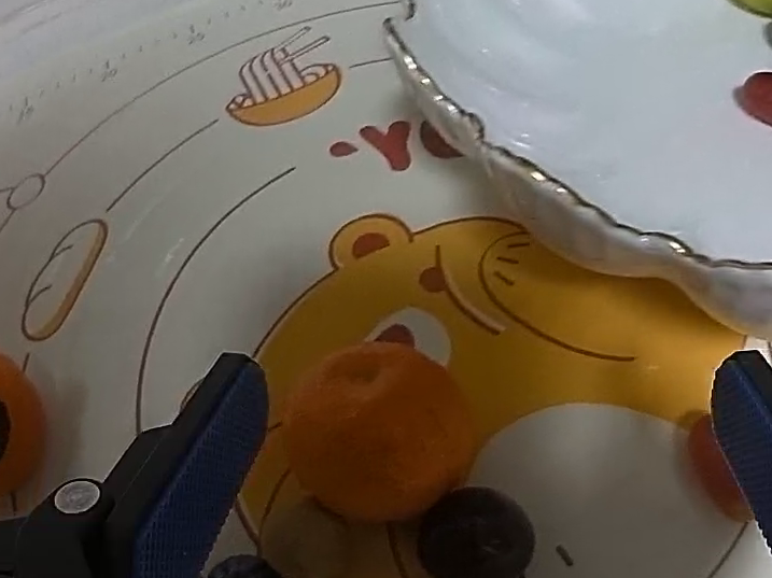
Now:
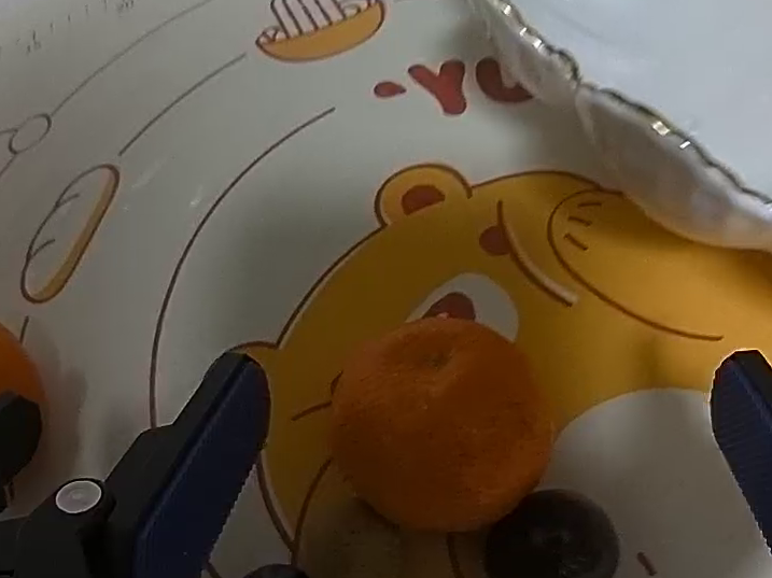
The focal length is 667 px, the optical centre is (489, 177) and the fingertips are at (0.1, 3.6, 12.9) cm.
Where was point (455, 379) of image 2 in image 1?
[382, 390]
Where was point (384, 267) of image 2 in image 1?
[336, 304]
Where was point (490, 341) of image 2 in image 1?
[413, 359]
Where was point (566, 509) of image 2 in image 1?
[481, 500]
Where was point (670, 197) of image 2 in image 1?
[558, 235]
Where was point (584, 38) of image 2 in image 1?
[511, 99]
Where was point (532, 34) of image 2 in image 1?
[447, 101]
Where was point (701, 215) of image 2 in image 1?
[586, 249]
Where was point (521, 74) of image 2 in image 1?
[446, 135]
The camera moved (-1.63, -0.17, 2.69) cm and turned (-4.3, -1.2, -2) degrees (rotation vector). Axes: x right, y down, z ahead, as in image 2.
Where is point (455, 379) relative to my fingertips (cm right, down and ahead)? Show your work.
In image 1: (382, 390)
Lens distortion: too large to triangulate
Depth by eye ≈ 12.0 cm
Right of the camera ≈ -0.6 cm
Down from the camera ≈ 3.8 cm
Offset = (right, down, depth) − fingertips = (-0.6, 3.8, 12.0) − (0.1, 3.6, 12.9) = (-0.7, 0.2, -0.9) cm
Would the fingertips close on that exact spot? yes
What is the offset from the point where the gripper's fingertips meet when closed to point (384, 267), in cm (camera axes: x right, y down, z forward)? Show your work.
In image 1: (336, 304)
Lens distortion: too large to triangulate
Depth by eye ≈ 18.0 cm
Right of the camera = (x − centre x) × depth ÷ focal length = (384 − 489) × 18.0 ÷ 667 = -2.8 cm
Down from the camera = (y − centre y) × depth ÷ focal length = (267 − 177) × 18.0 ÷ 667 = 2.4 cm
Offset = (right, down, depth) − fingertips = (-2.8, 2.4, 18.0) − (0.1, 3.6, 12.9) = (-2.9, -1.2, 5.1) cm
Would the fingertips close on that exact spot? no
